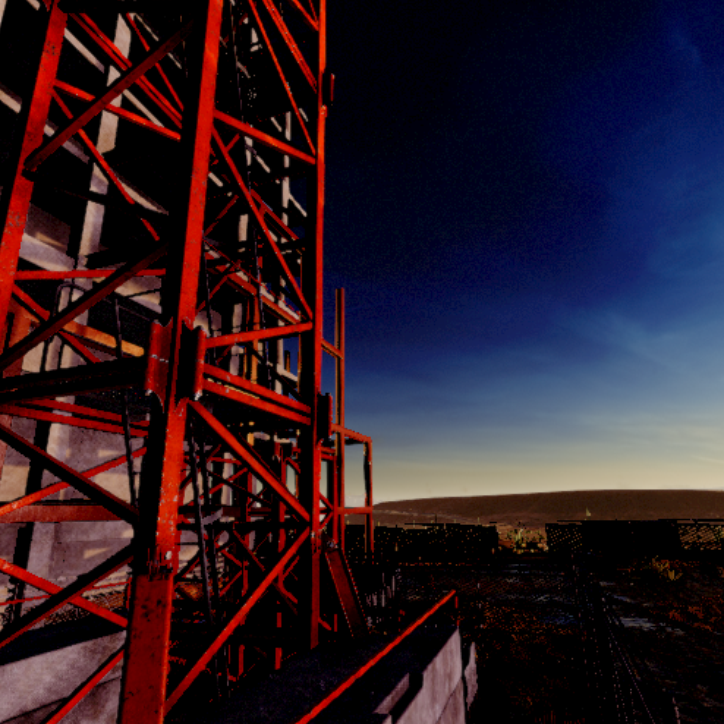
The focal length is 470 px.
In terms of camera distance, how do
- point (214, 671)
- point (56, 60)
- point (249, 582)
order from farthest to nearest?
point (249, 582)
point (56, 60)
point (214, 671)

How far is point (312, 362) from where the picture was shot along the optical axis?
5.92 metres

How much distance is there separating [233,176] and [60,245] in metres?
18.8

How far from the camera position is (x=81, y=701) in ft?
17.1

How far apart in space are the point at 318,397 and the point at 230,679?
8.12 metres

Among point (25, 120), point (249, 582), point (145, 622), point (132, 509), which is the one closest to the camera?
point (145, 622)

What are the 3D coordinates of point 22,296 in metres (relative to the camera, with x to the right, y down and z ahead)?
(-3.53, -0.67, 5.09)

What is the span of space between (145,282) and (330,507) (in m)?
18.2

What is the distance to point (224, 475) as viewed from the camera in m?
20.9

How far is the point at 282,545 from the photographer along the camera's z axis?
8.38m

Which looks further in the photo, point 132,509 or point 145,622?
point 132,509

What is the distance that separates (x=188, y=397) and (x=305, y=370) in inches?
88.4

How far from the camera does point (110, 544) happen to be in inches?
785

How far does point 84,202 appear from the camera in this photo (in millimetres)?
16481

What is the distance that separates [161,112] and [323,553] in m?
6.96

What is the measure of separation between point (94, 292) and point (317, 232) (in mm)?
3053

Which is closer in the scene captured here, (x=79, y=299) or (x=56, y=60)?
(x=79, y=299)

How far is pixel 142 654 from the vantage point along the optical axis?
2.71 meters

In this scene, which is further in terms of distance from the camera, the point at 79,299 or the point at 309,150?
the point at 309,150

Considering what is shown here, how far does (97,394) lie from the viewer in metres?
4.90

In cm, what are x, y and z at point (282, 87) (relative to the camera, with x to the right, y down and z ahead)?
(-102, -352, 626)

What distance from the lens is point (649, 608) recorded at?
16.2 metres

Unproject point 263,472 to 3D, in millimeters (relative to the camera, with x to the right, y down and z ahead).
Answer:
(-968, 1096, 4612)
